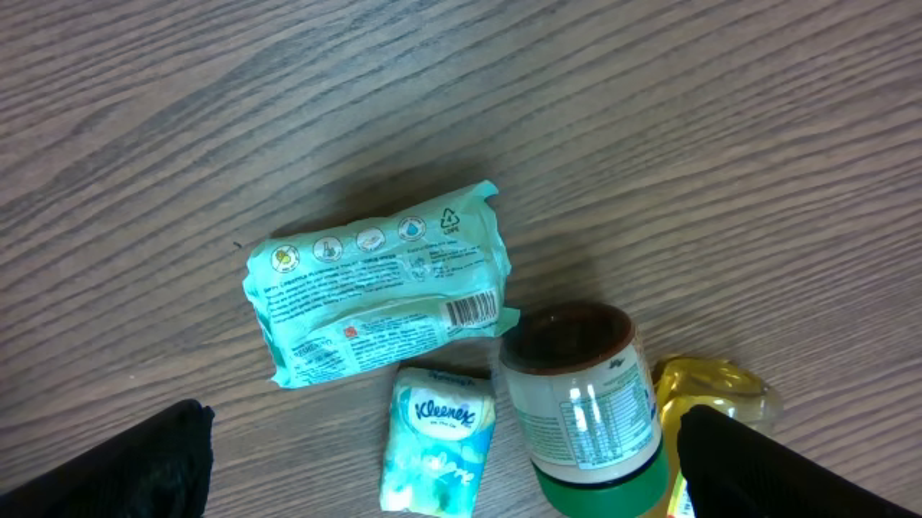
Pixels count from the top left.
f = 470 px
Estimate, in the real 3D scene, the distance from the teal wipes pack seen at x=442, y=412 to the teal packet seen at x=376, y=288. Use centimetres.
Around 7.1 cm.
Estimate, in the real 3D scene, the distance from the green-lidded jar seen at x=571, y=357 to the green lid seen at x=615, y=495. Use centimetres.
Around 6.7 cm.
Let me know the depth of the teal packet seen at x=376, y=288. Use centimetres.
I'd say 21.6 cm.
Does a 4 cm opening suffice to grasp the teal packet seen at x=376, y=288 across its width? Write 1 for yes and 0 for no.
0
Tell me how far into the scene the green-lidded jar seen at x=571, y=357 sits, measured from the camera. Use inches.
It's 7.9 in away.
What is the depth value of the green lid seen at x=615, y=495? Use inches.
Approximately 8.1 in.
